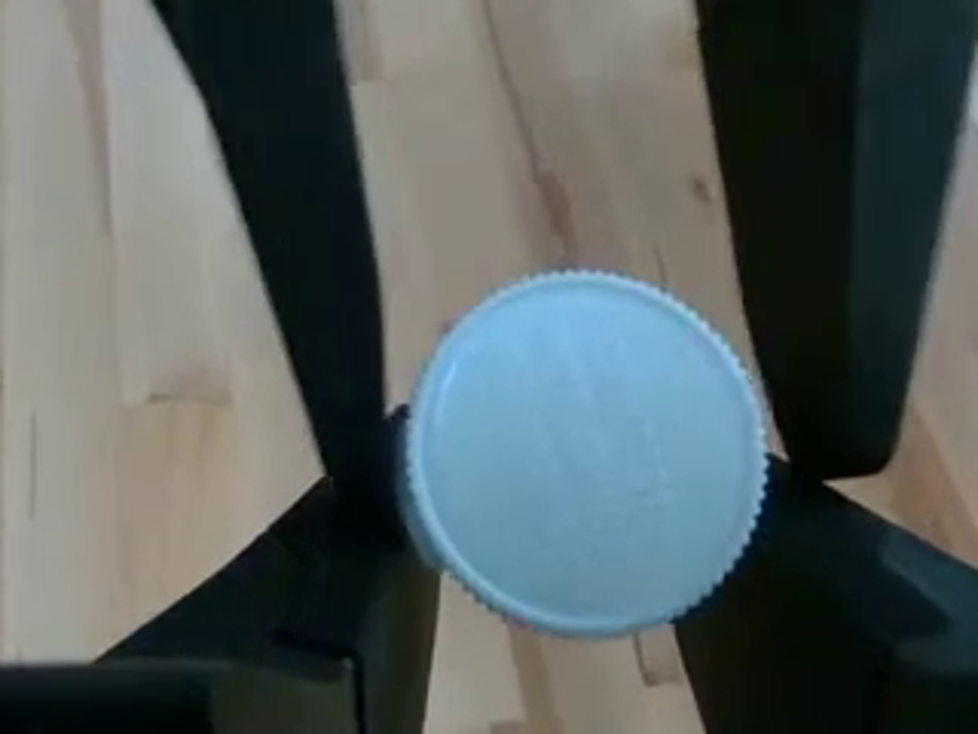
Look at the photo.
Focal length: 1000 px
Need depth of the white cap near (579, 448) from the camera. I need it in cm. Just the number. 7
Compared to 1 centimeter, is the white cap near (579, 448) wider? yes
